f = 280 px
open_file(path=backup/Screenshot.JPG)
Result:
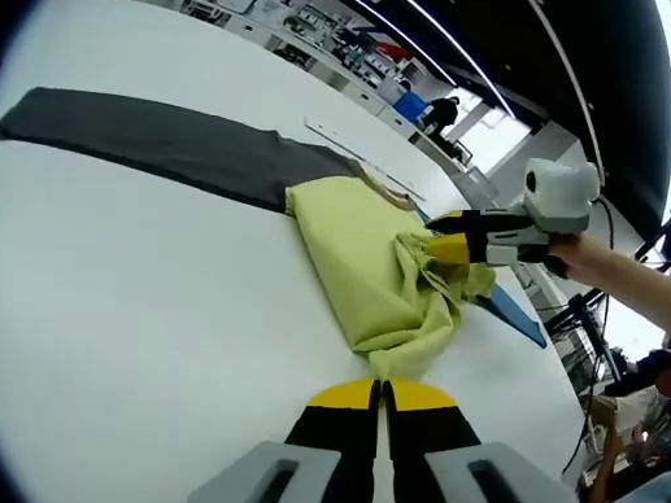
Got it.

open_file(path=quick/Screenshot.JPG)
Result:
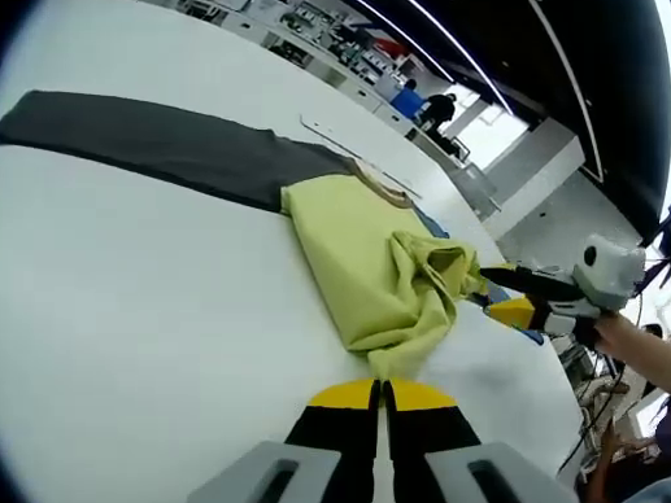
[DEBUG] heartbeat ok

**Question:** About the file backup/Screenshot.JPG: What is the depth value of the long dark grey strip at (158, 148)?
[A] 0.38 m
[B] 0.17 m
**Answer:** [B] 0.17 m

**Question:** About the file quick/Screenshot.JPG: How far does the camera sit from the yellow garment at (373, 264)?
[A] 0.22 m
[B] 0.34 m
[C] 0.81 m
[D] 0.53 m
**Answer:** [A] 0.22 m

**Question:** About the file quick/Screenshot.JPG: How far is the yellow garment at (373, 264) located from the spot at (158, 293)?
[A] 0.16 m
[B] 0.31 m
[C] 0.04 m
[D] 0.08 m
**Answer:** [A] 0.16 m

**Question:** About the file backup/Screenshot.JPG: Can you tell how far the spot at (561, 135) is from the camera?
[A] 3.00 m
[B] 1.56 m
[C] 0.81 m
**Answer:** [A] 3.00 m

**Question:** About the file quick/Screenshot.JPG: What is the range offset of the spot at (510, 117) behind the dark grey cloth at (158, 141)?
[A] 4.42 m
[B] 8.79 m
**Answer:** [A] 4.42 m

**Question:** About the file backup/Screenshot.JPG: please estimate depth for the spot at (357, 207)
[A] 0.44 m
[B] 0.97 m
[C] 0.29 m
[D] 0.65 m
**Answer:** [C] 0.29 m

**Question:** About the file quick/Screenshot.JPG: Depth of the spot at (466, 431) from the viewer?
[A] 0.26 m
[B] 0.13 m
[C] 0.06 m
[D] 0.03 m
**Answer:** [C] 0.06 m

